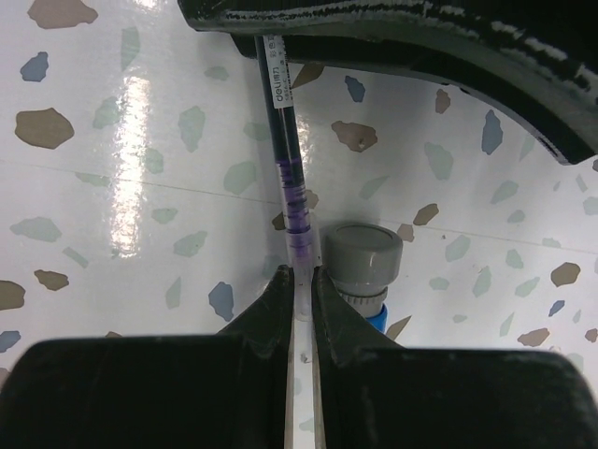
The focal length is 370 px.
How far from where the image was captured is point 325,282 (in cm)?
12.1

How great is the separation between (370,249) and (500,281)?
97 millimetres

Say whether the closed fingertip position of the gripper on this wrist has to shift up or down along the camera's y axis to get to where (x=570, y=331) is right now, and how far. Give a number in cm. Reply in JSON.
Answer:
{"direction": "down", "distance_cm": 4.3}

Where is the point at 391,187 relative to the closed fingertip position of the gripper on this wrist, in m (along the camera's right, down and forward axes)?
(0.040, -0.037, 0.019)

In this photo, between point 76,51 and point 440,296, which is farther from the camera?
point 440,296

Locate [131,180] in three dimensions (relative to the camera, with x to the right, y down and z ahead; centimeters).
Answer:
(-7.0, -2.0, 14.5)

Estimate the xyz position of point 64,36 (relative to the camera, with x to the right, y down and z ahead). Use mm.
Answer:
(-85, -68, 128)

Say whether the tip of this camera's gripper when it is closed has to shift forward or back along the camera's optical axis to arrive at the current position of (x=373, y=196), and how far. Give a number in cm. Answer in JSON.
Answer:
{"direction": "forward", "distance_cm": 1.8}

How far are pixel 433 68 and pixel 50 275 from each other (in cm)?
16.2

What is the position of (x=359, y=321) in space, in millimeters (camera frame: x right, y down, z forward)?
(13, 22, 89)

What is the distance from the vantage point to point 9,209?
14.0 centimetres

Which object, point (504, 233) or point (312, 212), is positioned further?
point (504, 233)

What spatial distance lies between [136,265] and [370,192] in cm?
10.7

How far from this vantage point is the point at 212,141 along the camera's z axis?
148mm

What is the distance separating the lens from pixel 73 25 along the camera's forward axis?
12.8 cm

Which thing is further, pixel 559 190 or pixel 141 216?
pixel 559 190

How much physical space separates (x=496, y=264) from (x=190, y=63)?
17.4cm

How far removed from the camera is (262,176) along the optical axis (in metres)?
0.15

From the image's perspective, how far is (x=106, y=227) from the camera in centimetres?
14.8

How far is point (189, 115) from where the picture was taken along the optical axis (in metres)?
0.14

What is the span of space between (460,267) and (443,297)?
1.8cm

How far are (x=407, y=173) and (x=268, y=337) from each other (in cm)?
11.5

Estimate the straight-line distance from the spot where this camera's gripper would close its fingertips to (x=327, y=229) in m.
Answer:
0.03

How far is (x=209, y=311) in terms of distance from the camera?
0.550 feet

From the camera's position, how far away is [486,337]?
20.5 cm
